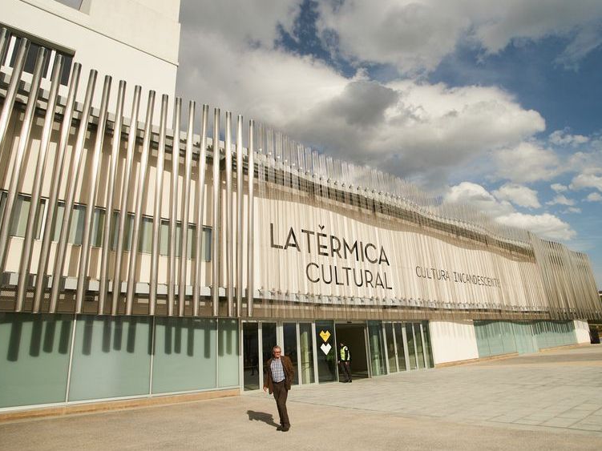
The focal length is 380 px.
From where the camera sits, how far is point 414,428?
8151 millimetres

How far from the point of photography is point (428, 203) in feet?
87.4

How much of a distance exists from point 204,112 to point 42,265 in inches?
339

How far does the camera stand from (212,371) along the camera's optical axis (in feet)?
48.7

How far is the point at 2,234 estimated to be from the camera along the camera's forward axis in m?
10.7

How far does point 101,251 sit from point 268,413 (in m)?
7.64

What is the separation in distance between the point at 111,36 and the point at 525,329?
3889cm

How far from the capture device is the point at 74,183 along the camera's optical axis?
40.1 ft

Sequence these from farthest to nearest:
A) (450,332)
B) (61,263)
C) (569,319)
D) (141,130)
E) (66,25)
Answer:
(569,319) → (450,332) → (66,25) → (141,130) → (61,263)

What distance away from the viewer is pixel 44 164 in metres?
11.7

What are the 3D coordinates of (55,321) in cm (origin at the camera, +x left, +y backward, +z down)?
(773, -1190, 304)

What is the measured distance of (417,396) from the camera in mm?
12913

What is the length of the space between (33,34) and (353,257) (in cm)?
1820

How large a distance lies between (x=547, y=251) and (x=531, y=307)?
26.3 ft

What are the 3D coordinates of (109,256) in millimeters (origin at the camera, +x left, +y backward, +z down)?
(6353, -12519, 1040)

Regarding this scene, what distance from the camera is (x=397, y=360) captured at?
2244 centimetres

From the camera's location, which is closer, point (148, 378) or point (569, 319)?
point (148, 378)

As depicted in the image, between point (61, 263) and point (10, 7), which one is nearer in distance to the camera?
point (61, 263)

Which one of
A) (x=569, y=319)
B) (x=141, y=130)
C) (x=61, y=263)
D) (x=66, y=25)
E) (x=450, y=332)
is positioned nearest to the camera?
(x=61, y=263)

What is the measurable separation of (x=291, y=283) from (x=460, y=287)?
15.4 m

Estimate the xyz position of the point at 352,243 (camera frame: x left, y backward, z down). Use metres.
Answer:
(-2.82, -20.59, 1.02)

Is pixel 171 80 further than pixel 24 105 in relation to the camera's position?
Yes

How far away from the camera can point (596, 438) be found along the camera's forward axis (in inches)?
260
